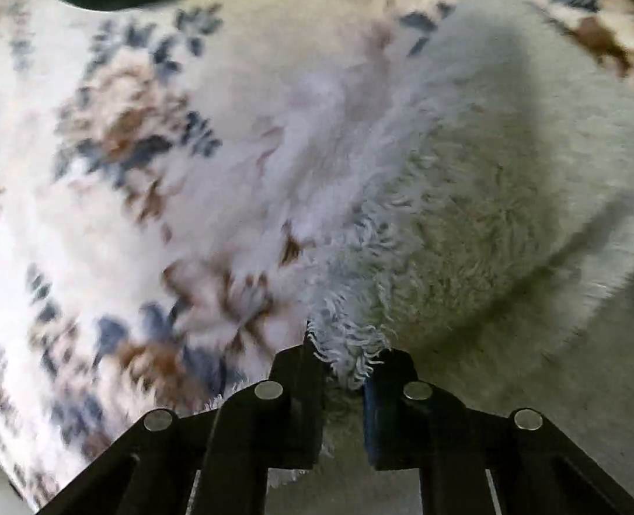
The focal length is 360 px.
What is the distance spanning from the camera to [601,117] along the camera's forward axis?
0.099 m

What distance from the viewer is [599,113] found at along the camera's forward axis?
9.9 centimetres

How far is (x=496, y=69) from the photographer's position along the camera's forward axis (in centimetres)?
10.7

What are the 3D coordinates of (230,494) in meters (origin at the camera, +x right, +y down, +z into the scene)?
(-0.016, 0.041, 0.051)

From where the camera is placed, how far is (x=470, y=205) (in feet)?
0.375

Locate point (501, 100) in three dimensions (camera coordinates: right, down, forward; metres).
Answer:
(0.066, -0.056, 0.107)

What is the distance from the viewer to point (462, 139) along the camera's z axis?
0.113 metres

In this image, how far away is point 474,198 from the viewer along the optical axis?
114 mm

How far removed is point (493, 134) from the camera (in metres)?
0.110

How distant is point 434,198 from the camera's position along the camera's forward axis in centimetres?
11.3

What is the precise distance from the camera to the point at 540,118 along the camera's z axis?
105 millimetres
